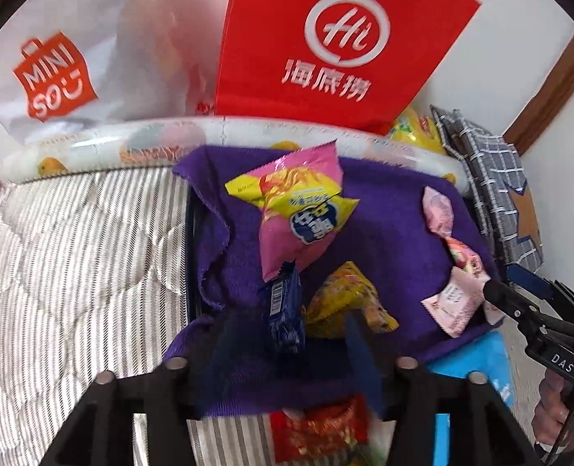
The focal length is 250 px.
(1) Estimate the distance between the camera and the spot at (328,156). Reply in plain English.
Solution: It's roughly 0.209 meters from the lens.
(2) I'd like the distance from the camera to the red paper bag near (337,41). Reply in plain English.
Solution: Around 0.194 meters.
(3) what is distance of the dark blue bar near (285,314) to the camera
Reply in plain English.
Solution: Its depth is about 0.138 meters.
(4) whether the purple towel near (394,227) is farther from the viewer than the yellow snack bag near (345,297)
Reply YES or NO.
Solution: YES
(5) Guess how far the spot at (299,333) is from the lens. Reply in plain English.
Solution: Roughly 0.134 meters.
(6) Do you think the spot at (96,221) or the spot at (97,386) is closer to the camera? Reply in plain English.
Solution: It's the spot at (97,386).
